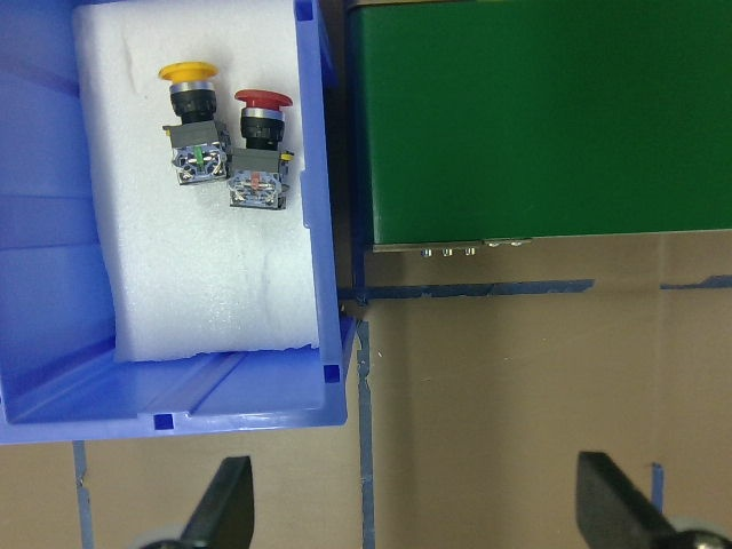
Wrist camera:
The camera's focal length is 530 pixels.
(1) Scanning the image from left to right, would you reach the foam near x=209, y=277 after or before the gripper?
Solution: before
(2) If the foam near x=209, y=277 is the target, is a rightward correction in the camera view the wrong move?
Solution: yes
